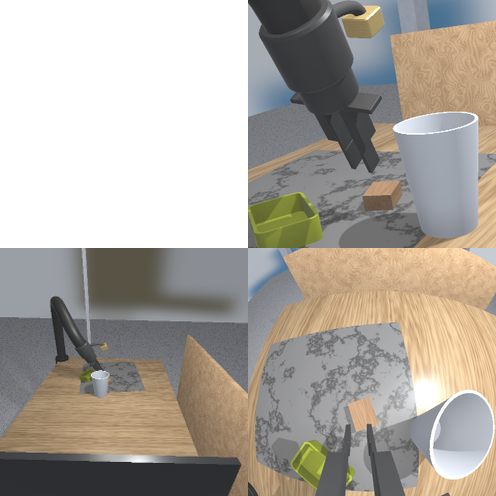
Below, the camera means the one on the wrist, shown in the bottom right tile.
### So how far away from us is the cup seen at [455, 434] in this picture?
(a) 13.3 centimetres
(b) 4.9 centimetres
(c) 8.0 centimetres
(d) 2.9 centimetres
a

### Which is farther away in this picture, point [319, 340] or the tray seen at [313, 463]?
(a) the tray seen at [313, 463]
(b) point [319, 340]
b

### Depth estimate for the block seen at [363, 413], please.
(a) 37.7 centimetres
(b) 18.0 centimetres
b

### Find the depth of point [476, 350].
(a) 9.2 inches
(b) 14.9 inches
a

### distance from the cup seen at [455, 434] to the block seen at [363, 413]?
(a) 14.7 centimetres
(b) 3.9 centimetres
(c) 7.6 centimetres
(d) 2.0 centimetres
a

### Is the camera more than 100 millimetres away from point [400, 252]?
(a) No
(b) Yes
b

